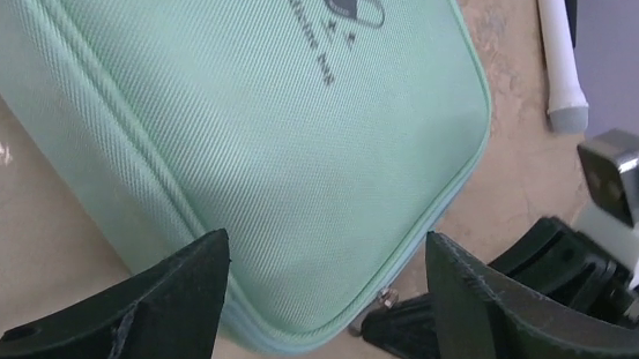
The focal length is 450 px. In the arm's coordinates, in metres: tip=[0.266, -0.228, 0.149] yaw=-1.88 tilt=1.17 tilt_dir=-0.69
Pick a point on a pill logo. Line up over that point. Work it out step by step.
Pill logo: pixel (353, 1)
Going straight down, the gripper lands at: (259, 242)
Error right in the picture ≈ 0.042 m
Error up in the picture ≈ 0.116 m
Picture right, in the arm's axes = (cos(yaw), sin(yaw)) = (cos(-1.88), sin(-1.88)) = (-0.304, -0.953)
Picture up, in the arm's axes = (-sin(yaw), cos(yaw)) = (0.953, -0.304)
Move = error right * picture right + error up * picture up = 0.042 * (-0.304, -0.953) + 0.116 * (0.953, -0.304) = (0.098, -0.075) m
New position = tip + move = (0.266, -0.228) + (0.098, -0.075) = (0.364, -0.303) m
Distance to move = sqrt(0.098^2 + (-0.075)^2) = 0.123 m
Lined up already (within 0.02 m)? 0.123 >= 0.02, so no
